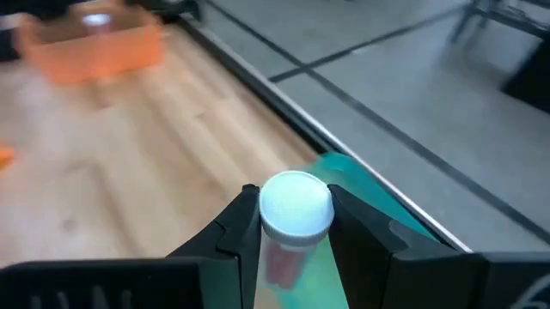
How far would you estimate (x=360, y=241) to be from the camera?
7.3 centimetres

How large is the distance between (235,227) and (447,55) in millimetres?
2726

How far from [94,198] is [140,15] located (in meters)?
0.34

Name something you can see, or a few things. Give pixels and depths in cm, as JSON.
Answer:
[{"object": "white cap", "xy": [294, 204], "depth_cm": 9.0}]

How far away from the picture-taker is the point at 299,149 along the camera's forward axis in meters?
0.36

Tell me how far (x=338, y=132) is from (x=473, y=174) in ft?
2.40

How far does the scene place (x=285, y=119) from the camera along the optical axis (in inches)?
15.56

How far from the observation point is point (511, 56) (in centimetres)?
229.5

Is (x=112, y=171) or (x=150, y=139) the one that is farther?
(x=150, y=139)

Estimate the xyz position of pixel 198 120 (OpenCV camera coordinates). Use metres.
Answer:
(-0.104, -0.043, 0.389)

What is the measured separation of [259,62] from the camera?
2.02 metres

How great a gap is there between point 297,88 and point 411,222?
1677 mm

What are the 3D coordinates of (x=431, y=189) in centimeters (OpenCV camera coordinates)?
(78.0, 18.5, 136.2)

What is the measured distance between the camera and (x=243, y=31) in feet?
7.58

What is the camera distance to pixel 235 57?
1.571 ft

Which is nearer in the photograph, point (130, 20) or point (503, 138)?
point (130, 20)

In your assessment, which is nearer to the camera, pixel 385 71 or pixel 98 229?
pixel 98 229

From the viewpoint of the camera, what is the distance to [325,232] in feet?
0.29
